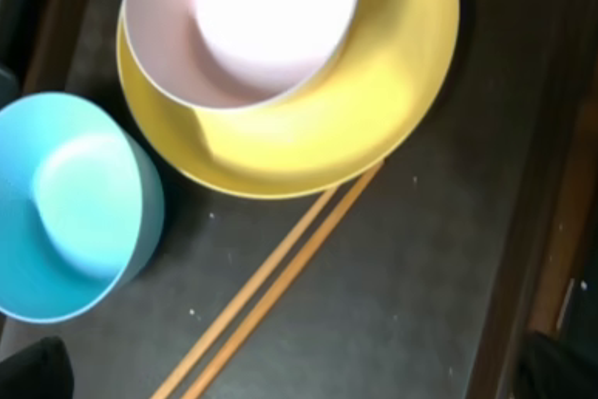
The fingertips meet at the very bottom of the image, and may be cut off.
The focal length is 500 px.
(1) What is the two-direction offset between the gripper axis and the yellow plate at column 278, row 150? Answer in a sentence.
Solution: Shift 0.3 centimeters to the left and 2.0 centimeters down.
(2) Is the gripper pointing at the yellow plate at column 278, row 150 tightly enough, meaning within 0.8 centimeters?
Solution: no
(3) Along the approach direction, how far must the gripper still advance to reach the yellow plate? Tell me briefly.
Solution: 18.8 centimeters ahead.
